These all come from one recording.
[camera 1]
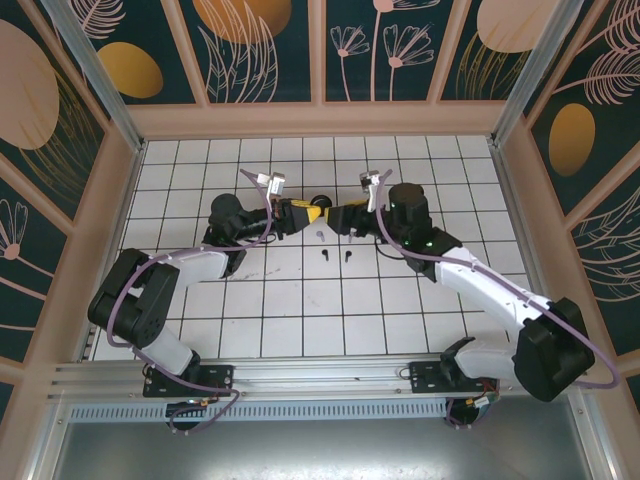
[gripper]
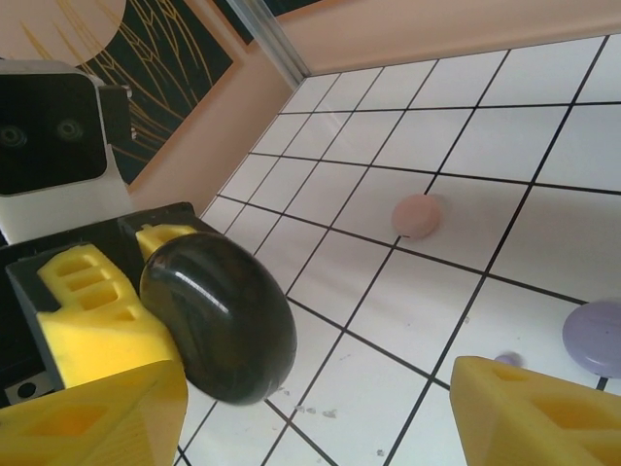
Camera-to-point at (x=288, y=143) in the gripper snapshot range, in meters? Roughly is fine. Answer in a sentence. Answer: It's roughly 0.66 m from the lens.
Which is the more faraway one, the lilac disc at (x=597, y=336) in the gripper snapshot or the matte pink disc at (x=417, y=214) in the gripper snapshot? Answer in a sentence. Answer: It would be the matte pink disc.
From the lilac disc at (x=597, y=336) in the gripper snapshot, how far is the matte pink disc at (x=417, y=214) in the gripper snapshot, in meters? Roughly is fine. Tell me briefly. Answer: About 0.19 m.
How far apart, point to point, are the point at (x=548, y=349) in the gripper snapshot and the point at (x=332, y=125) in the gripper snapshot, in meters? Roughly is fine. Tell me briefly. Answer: Approximately 0.45 m.
